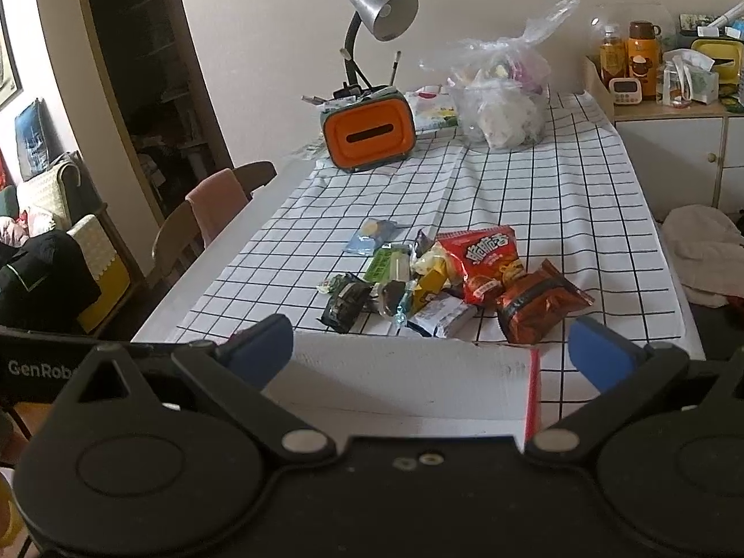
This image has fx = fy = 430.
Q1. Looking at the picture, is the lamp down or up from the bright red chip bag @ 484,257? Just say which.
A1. up

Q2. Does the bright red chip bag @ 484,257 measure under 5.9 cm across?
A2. no

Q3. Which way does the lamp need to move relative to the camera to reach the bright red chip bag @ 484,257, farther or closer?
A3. closer

